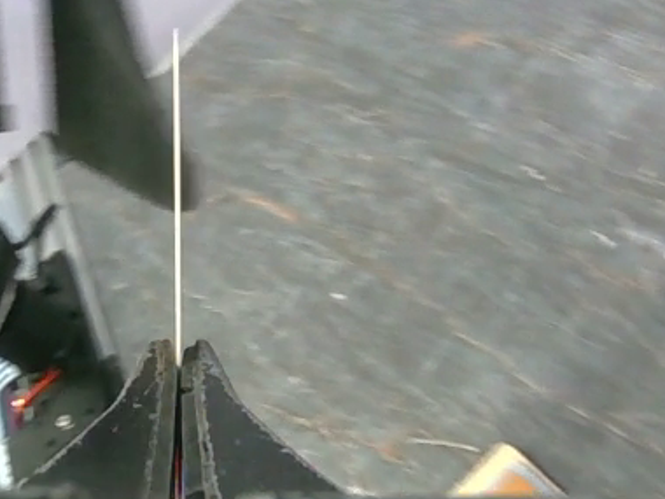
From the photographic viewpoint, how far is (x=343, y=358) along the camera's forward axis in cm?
45.2

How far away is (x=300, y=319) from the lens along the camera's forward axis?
1.588 ft

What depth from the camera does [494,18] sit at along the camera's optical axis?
1.769ft

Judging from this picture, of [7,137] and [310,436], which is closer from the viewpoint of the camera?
[310,436]

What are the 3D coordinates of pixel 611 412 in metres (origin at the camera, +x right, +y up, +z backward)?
(0.123, -0.074, -0.367)

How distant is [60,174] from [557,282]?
20.26 inches

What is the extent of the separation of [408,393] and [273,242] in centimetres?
16.1

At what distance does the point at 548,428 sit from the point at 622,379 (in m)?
0.04

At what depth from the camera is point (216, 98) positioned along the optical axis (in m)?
0.66

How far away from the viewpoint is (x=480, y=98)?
1.662 ft

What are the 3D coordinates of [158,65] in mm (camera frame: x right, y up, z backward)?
(-184, 194, -781)

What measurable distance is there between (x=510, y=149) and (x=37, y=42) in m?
0.51

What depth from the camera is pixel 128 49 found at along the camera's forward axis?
203 mm

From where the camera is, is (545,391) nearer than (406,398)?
Yes

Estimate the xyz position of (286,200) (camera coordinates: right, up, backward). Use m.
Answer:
(-0.035, 0.035, -0.548)

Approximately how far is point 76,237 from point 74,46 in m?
0.48

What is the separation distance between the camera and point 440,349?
0.42 m

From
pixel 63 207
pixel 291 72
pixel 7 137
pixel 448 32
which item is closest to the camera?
pixel 448 32

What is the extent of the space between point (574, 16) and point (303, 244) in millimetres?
218

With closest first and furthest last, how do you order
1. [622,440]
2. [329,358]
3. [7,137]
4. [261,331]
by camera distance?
1. [622,440]
2. [329,358]
3. [261,331]
4. [7,137]

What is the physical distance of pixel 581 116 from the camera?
0.46m

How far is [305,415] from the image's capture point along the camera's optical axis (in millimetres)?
444
